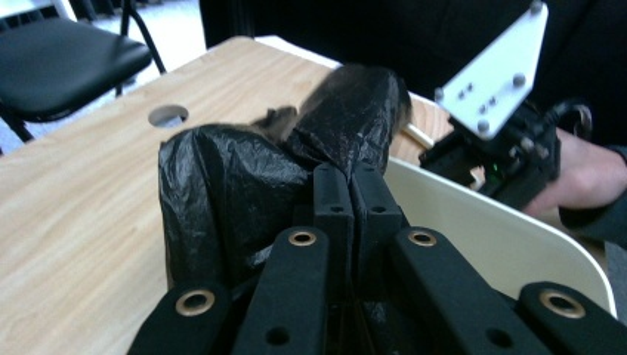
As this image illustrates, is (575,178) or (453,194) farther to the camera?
(575,178)

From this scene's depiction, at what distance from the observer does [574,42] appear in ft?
3.11

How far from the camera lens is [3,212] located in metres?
0.30

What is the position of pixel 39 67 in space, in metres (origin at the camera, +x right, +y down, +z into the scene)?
(-0.647, -0.261, 0.751)

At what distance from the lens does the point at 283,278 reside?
0.06m

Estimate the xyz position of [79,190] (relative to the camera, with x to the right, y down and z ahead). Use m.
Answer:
(-0.239, 0.012, 0.325)

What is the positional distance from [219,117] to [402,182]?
0.30m

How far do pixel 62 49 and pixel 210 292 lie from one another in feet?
3.40

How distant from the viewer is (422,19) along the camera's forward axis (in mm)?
1149

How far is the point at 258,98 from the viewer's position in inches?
18.13

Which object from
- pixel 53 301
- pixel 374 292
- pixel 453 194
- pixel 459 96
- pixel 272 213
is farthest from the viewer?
pixel 53 301

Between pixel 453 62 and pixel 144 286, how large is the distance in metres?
1.23

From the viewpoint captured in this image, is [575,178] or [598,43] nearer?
[575,178]

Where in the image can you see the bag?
[222,193]

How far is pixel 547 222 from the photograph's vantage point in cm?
35.0

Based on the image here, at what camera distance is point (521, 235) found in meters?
0.17

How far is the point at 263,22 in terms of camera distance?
59.56 inches

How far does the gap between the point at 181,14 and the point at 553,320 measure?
2440 millimetres
